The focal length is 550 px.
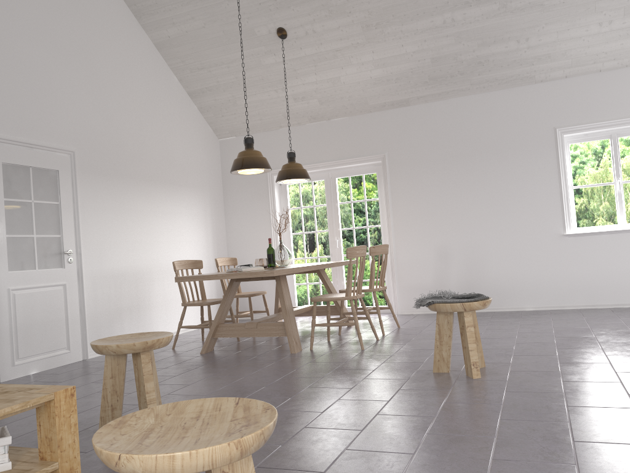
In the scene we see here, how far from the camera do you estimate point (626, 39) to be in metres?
5.75

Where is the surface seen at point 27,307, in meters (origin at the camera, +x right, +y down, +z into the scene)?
(-2.53, 0.62, 4.81)

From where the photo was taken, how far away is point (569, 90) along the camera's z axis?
20.5 feet

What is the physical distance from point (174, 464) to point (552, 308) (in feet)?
19.8

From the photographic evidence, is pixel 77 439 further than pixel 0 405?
Yes

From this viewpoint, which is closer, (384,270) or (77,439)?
(77,439)

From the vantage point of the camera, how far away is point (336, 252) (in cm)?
752

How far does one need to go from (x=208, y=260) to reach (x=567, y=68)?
5.03 m

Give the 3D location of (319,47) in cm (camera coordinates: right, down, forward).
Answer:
(5, -222, 644)

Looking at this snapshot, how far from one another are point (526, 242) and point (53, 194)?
5.16m

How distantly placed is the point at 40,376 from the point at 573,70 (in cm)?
626

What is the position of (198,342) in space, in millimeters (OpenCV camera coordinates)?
(-1261, 1148, 5900)

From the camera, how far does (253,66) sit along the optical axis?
6808 millimetres

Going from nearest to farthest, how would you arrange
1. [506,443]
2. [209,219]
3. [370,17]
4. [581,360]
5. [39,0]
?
[506,443], [581,360], [39,0], [370,17], [209,219]

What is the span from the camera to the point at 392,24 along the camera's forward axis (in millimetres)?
6039

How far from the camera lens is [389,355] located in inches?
173

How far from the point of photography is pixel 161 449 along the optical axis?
1.16 metres

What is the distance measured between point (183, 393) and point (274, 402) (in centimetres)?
75

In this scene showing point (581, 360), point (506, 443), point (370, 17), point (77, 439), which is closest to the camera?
point (77, 439)

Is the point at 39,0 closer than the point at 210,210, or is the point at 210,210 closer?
the point at 39,0

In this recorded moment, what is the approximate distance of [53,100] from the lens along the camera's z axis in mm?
5266

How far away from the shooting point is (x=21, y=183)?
489 cm

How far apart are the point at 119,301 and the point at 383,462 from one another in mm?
4364
